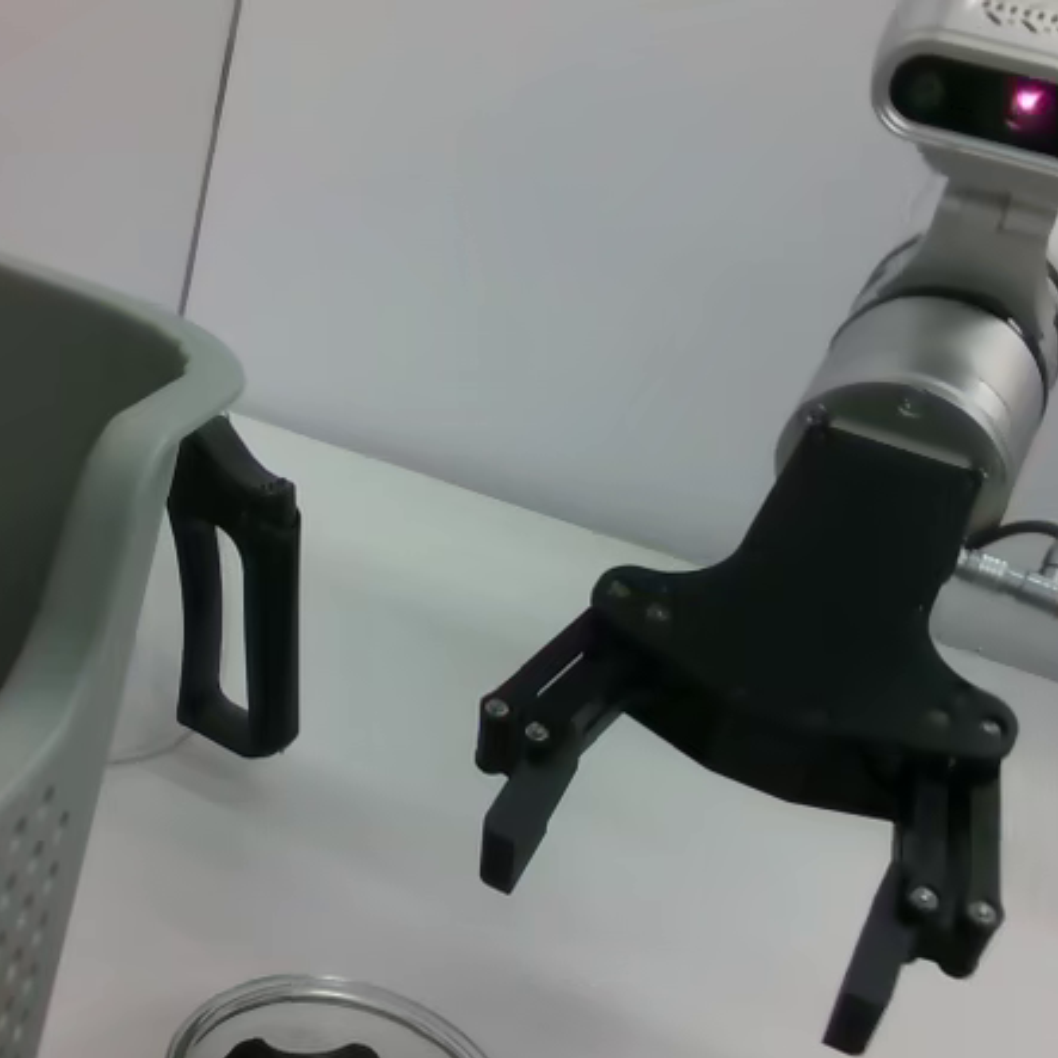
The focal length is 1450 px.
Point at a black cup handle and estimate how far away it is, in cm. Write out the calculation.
Pixel: (223, 490)
Opposite edges: (234, 431), (234, 751)
Apparent span = 751 − 431 = 320 px
True span ≈ 10.3 cm
Distance from the camera = focal length × true span / apparent span = 1450 × 10.3 / 320 = 46.7 cm
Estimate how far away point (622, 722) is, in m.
0.615
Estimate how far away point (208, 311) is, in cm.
86.4
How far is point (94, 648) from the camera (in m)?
0.195
